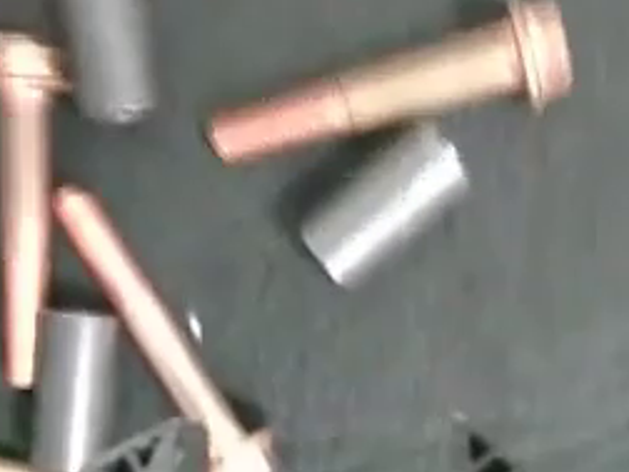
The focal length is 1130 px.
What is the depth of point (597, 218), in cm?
24.6
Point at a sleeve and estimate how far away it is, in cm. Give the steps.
Location: (73, 385)
Edge pixels: (37, 389), (114, 397)
Size in pixels = √((114 − 37)² + (397 − 389)²) = 77 px
True size ≈ 1.7 cm
Distance = focal length × true size / size in pixels = 1130 × 1.7 / 77 = 24.9 cm
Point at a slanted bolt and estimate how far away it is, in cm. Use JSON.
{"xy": [148, 325], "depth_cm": 25.6}
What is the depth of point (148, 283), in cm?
26.0
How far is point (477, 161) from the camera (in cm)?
25.2
